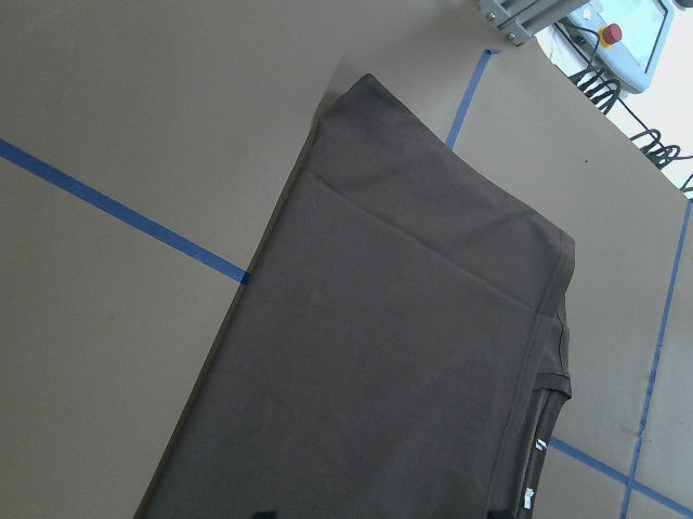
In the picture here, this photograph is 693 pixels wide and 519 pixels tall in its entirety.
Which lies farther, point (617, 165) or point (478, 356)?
point (617, 165)

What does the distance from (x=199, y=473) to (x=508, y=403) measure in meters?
0.306

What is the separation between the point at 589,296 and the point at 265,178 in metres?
0.413

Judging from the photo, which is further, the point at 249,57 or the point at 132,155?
the point at 249,57

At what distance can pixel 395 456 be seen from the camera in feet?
1.446

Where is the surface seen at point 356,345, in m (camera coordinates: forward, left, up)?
(0.432, -0.008, -0.071)

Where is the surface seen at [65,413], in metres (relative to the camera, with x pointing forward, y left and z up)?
(0.322, 0.180, -0.097)

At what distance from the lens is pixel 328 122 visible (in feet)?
1.442

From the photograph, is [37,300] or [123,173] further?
[123,173]

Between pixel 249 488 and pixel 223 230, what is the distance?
0.194 m

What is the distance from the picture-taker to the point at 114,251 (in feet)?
1.134

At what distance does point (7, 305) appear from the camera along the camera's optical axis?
312 mm

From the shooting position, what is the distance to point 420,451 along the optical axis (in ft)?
1.488

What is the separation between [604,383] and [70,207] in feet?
1.901

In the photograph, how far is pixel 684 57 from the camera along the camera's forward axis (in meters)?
0.932

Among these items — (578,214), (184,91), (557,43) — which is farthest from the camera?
(557,43)

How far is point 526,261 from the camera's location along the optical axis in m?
0.545

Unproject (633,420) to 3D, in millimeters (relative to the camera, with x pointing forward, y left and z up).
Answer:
(613, -350, -193)

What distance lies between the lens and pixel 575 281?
1.915ft

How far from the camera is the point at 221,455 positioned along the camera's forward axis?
1.205ft

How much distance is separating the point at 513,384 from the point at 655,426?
0.864 ft

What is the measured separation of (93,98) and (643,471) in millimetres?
705

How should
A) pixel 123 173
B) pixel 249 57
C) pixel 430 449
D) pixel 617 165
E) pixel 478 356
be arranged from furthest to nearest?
pixel 617 165, pixel 478 356, pixel 430 449, pixel 249 57, pixel 123 173
